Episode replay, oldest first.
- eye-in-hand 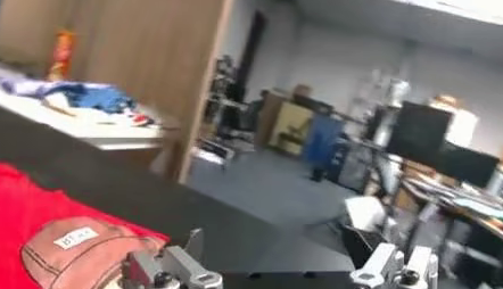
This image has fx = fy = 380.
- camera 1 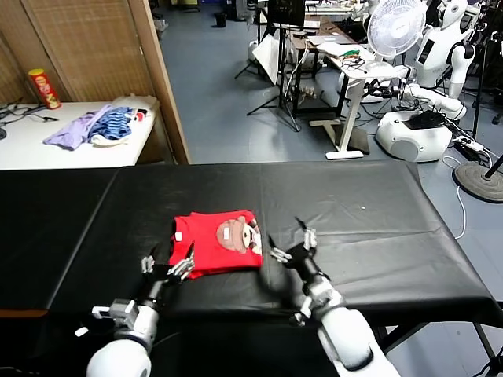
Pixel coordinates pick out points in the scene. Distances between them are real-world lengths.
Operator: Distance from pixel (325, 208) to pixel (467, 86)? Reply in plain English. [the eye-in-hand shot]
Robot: Taking depth into account, pixel (467, 86) and pixel (325, 208) are 377 cm apart.
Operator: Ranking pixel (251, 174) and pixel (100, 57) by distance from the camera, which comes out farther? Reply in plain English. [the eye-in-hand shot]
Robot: Between pixel (251, 174) and pixel (100, 57), the greater distance from the camera belongs to pixel (251, 174).
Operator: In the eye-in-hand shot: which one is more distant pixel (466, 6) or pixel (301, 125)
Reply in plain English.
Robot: Comparing pixel (466, 6) with pixel (301, 125), the object at greater depth is pixel (301, 125).
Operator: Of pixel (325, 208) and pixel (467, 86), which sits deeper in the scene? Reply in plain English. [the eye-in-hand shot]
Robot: Seen from the camera, of pixel (325, 208) and pixel (467, 86) the further one is pixel (467, 86).
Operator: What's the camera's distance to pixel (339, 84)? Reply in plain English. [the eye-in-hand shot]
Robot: Relative to the camera, pixel (339, 84) sits at a depth of 633 cm.
